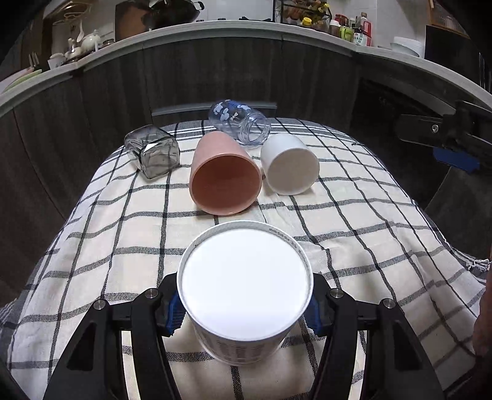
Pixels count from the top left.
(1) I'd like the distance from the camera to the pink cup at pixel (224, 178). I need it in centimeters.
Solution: 21.1 cm.
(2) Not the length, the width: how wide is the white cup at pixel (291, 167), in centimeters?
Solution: 8.0 cm.
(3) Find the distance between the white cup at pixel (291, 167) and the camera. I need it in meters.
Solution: 0.209 m.
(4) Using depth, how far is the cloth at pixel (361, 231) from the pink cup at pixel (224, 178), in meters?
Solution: 0.175 m.
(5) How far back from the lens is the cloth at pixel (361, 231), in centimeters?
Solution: 19.5 cm.
